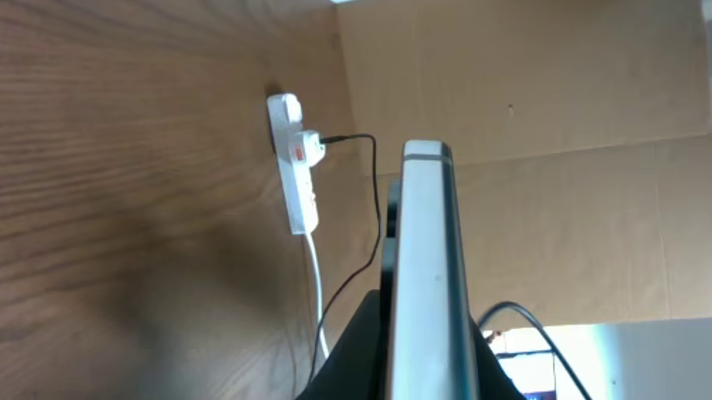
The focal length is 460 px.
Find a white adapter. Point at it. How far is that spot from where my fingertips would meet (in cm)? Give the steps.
Where the fingertips would meet: at (410, 313), depth ≈ 9.5 cm
White adapter: at (299, 148), depth ≈ 63.8 cm
Forward = object depth - fingertip depth = 63.8 - 9.5 = 54.3 cm
Right of the fingertips ≈ -15.8 cm
Down from the fingertips ≈ -3.7 cm
Total distance = √(forward² + right² + down²) = √(54.3² + (-15.8)² + (-3.7)²) = 56.7 cm
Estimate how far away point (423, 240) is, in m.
0.09
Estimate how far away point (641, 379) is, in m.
3.33
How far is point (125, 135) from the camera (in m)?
0.39
